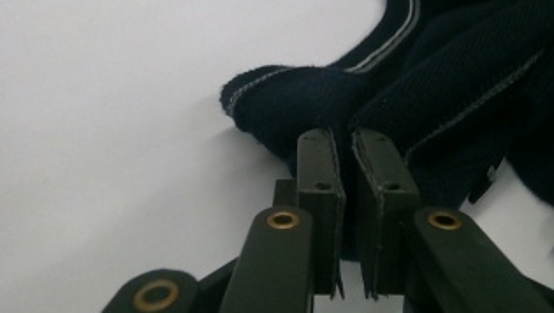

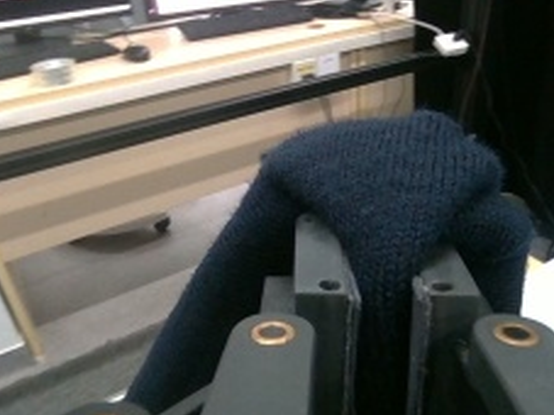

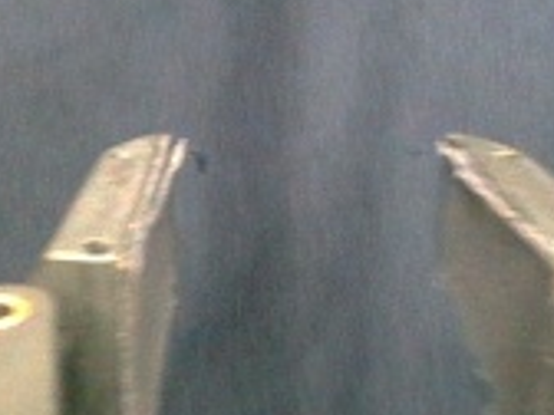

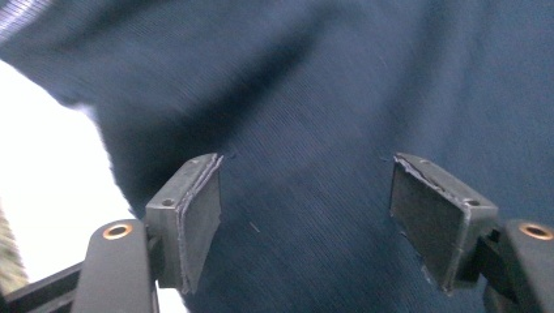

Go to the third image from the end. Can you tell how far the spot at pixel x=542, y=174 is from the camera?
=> 155.4 centimetres
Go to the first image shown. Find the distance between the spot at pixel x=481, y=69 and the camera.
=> 13.7 centimetres
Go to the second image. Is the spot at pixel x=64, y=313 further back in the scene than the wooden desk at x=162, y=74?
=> yes
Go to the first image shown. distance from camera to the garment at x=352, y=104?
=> 11.3 centimetres
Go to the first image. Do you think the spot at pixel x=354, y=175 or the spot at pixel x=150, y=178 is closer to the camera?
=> the spot at pixel x=354, y=175
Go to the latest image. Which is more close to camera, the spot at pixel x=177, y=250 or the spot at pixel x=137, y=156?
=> the spot at pixel x=177, y=250
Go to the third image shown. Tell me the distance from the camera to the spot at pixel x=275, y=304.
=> 14.7 centimetres
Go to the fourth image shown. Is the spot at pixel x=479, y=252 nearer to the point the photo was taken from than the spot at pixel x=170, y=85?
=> yes
